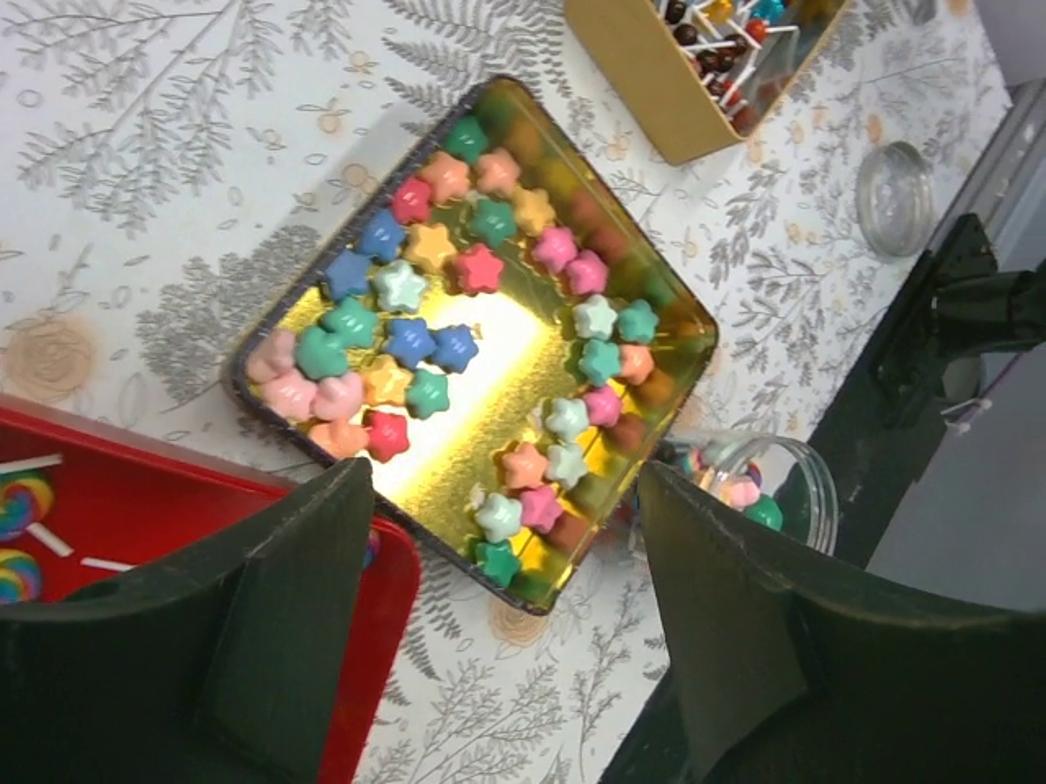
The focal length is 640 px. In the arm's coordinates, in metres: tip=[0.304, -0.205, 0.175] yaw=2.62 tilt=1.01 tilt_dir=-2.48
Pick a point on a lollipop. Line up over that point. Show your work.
Lollipop: pixel (26, 497)
Where the gripper would land: (344, 447)
Error right in the picture ≈ -0.108 m
Error up in the picture ≈ -0.016 m
Picture right, in the arm's axes = (cos(yaw), sin(yaw)) = (cos(2.62), sin(2.62)) = (-0.867, 0.498)
Picture up, in the arm's axes = (-sin(yaw), cos(yaw)) = (-0.498, -0.867)
Move = error right * picture right + error up * picture up = -0.108 * (-0.867, 0.498) + (-0.016) * (-0.498, -0.867) = (0.102, -0.040) m
Target = tip + move = (0.304, -0.205) + (0.102, -0.040) = (0.406, -0.245) m
Distance to move = sqrt(0.102^2 + (-0.040)^2) = 0.110 m
Lined up before moving (within 0.02 m)? 0.110 >= 0.02, so no
